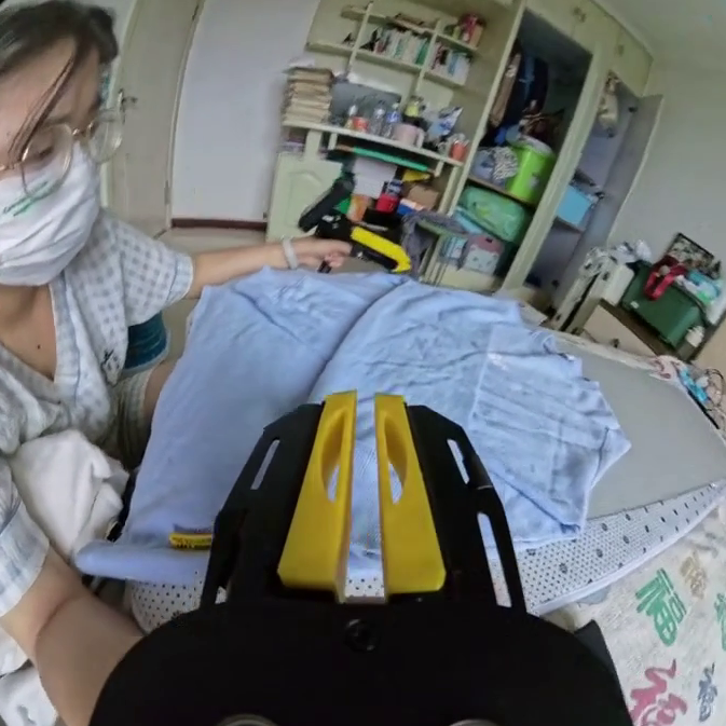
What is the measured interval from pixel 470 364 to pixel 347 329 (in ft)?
0.725

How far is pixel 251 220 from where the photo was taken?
276.4cm

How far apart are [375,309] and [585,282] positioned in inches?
90.05

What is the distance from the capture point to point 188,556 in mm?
186

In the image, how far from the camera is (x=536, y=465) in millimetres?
355

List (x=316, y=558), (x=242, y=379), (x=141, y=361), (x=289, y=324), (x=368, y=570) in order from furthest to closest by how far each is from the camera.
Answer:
(x=141, y=361) → (x=289, y=324) → (x=242, y=379) → (x=368, y=570) → (x=316, y=558)

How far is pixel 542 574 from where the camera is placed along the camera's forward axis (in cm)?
24.3

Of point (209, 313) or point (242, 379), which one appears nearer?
point (242, 379)

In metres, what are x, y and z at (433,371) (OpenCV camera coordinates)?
(0.104, 0.011, 0.444)

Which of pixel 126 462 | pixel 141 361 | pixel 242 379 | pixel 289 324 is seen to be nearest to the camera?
pixel 242 379

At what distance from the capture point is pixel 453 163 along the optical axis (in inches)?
84.56

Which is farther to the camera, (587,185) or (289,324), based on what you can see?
(587,185)

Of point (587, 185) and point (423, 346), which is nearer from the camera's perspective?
point (423, 346)

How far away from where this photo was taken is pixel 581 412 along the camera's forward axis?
0.499m

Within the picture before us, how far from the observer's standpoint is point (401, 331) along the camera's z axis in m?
0.535

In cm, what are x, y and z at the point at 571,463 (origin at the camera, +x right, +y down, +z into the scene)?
(30.5, 13.7, 36.4)

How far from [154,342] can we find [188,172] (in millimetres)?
2352

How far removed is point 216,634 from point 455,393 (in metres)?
0.423

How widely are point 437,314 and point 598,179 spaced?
10.688 feet

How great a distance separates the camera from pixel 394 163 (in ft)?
7.988

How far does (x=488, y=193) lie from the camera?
2381mm

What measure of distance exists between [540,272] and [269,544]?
3704mm

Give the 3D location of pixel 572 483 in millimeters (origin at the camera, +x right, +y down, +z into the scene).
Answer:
(281, 153, 326)
